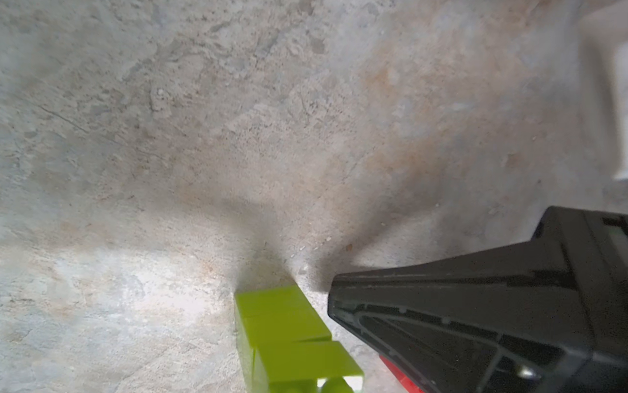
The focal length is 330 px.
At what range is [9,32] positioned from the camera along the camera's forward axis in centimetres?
9.1

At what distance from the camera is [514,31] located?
0.160 meters

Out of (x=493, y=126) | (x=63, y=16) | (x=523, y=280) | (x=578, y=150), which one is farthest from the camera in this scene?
(x=578, y=150)

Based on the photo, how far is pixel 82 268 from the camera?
11.2cm

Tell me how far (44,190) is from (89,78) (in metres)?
0.041

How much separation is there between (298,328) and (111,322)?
8.1cm

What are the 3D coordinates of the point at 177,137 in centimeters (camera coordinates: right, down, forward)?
(-5.1, -2.0, 11.7)

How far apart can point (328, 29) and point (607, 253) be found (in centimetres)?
11.4

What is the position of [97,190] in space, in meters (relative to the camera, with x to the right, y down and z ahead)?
(-0.081, -0.002, 0.109)

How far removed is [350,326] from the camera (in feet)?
0.481

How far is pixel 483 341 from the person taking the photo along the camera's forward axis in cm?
11.5

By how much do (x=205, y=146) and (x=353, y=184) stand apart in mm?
65

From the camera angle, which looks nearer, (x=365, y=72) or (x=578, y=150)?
(x=365, y=72)

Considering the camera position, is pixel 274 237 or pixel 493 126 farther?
pixel 493 126

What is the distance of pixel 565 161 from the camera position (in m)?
0.188

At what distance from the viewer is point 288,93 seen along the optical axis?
130 mm

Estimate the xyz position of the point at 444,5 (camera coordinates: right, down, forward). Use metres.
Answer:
(0.046, -0.066, 0.145)

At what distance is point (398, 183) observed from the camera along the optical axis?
0.517 ft

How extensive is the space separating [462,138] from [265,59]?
94 millimetres

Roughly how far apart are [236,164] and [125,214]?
0.155ft

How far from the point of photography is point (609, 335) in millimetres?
99

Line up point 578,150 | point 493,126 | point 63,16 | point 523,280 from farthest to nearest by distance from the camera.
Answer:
point 578,150 > point 493,126 > point 523,280 > point 63,16

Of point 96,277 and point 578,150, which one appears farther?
point 578,150
